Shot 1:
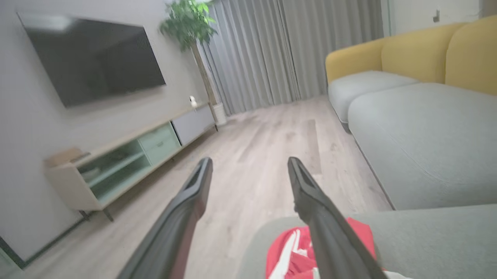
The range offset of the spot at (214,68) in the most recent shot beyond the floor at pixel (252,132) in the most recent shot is 1.27 meters.
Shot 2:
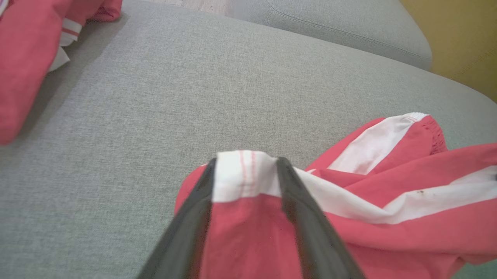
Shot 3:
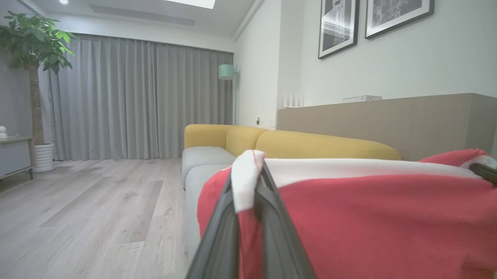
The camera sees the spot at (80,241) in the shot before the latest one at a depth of 0.12 meters.
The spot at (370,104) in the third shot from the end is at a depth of 1.11 meters.
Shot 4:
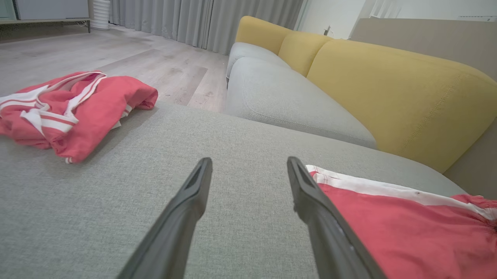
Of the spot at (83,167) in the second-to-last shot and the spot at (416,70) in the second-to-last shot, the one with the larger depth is the spot at (83,167) in the second-to-last shot.
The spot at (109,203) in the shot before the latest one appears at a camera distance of 1.61 meters.
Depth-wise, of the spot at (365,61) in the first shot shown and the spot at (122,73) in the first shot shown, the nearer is the spot at (122,73) in the first shot shown.
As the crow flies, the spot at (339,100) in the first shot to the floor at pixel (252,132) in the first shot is 1.15 meters.
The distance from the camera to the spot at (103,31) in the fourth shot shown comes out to 2.39 meters.
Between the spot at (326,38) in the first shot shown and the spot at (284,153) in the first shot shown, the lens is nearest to the spot at (284,153) in the first shot shown.
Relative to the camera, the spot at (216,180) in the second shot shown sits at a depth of 0.09 meters.
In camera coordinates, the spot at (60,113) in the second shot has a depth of 0.15 meters.
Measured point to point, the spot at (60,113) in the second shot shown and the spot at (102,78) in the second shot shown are 0.05 meters apart.
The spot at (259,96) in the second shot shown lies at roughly 0.20 meters from the camera.
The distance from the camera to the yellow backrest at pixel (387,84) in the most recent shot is 0.79 meters.
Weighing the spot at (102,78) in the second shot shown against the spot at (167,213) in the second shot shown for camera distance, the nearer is the spot at (167,213) in the second shot shown.
